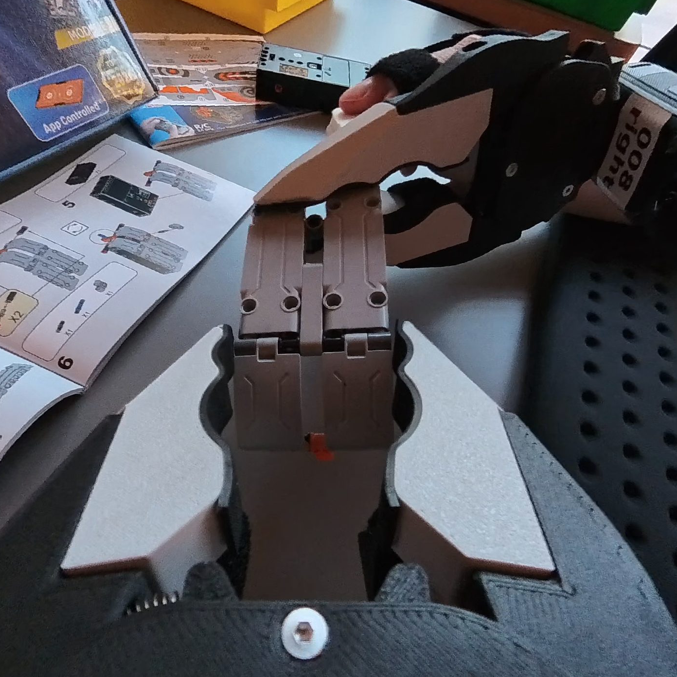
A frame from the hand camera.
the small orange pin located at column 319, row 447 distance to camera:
13.2 centimeters.
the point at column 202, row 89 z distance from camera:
35.6 centimeters.
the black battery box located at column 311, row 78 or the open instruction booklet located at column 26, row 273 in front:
The open instruction booklet.
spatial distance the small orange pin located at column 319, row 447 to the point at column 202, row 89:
36.1 centimeters.
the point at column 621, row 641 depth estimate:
5.3 centimeters.
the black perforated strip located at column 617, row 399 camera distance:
22.5 centimeters.
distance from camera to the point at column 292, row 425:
13.2 centimeters.
